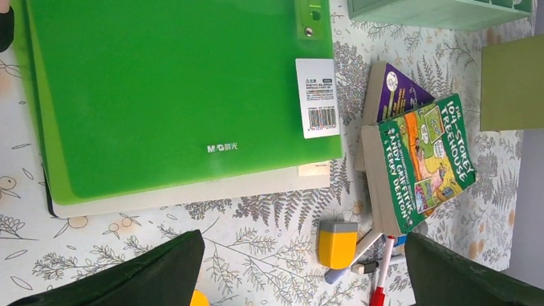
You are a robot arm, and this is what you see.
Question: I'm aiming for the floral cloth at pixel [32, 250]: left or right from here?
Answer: left

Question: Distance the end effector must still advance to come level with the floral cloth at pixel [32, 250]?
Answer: 1.2in

